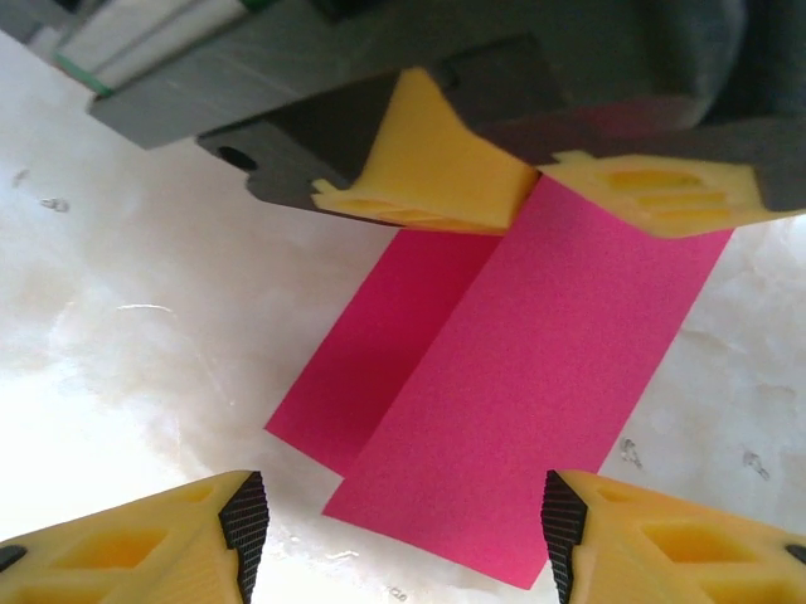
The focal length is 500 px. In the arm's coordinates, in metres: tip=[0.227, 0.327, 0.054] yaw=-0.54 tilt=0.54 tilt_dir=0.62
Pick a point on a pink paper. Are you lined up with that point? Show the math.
Pink paper: pixel (530, 380)
Spot straight below the gripper: (368, 441)
Gap right in the image ≈ 0.049 m
Gap up in the image ≈ 0.015 m
Image right, in the arm's axes = (cos(yaw), sin(yaw)) = (cos(-0.54), sin(-0.54)) = (0.858, -0.514)
Image up, in the arm's axes = (-sin(yaw), cos(yaw)) = (0.514, 0.858)
Move = gap right × image right + gap up × image up = 0.049 × (0.858, -0.514) + 0.015 × (0.514, 0.858) = (0.050, -0.012) m
New position = tip + move = (0.227, 0.327) + (0.050, -0.012) = (0.277, 0.315) m
Distance to move = √(0.050² + (-0.012)²) = 0.051 m
Lined up (within 0.02 m)? 0.051 ≥ 0.02, so no
